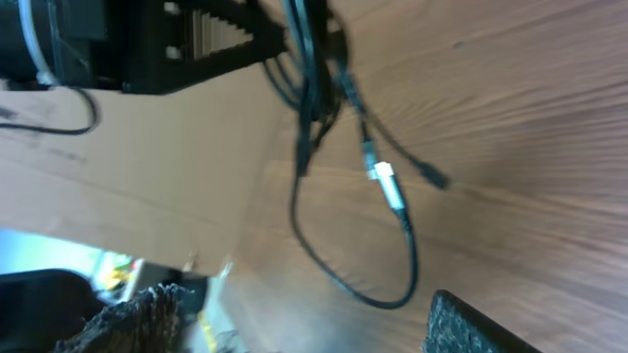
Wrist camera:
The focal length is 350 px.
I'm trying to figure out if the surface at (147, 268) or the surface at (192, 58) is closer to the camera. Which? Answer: The surface at (192, 58).
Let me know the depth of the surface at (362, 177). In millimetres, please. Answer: Roughly 600 mm.
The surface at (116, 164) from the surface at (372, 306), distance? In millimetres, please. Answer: Roughly 714 mm.
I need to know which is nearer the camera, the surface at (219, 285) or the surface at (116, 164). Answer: The surface at (116, 164).
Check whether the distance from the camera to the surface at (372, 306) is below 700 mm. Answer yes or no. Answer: Yes.
